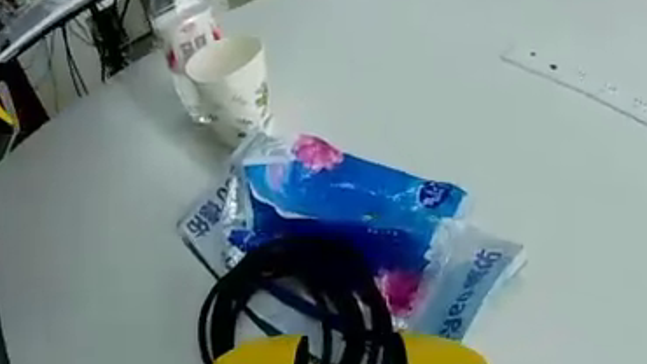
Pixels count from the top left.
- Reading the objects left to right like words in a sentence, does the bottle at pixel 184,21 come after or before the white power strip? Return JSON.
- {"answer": "before"}
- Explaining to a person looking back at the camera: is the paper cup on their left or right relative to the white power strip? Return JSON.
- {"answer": "right"}
